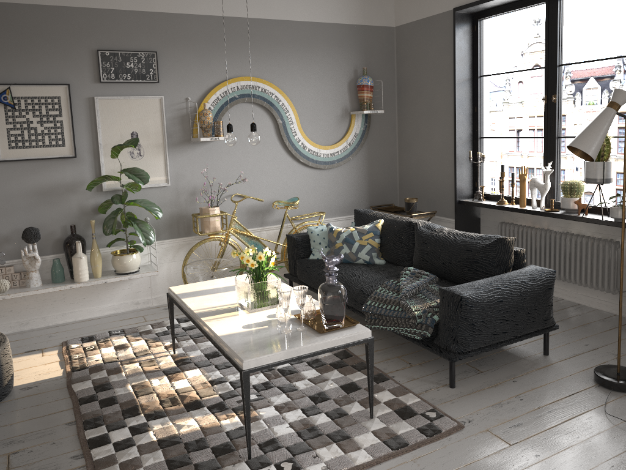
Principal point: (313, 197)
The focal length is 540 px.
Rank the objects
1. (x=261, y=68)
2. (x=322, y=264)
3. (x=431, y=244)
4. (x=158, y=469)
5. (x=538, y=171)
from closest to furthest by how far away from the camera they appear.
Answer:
1. (x=158, y=469)
2. (x=431, y=244)
3. (x=322, y=264)
4. (x=261, y=68)
5. (x=538, y=171)

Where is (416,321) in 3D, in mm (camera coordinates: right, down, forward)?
(629, 749, 3283)

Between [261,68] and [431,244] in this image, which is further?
[261,68]

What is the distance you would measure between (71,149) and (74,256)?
892mm

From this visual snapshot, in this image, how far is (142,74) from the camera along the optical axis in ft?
15.5

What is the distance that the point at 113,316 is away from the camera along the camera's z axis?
186 inches

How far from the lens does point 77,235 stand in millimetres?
4489

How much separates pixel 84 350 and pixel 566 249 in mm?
3888

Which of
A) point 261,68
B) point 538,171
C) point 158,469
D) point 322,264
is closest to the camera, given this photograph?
point 158,469

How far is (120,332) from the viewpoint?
4261 mm

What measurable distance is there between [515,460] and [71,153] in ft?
12.8

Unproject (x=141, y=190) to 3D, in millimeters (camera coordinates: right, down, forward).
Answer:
(-1532, -71, 4832)

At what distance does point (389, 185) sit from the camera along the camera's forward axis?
612 cm

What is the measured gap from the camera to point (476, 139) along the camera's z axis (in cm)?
531

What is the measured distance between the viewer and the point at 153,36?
15.6 ft

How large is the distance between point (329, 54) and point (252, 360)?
3.84 metres

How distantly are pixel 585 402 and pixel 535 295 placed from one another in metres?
0.65

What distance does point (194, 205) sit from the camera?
200 inches

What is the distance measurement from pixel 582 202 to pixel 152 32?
3.89 metres

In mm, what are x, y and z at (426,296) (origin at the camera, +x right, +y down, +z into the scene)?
(740, 642, 3530)

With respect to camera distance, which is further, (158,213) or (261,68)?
(261,68)

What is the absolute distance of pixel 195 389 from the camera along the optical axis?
3.27m

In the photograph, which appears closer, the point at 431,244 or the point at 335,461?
the point at 335,461
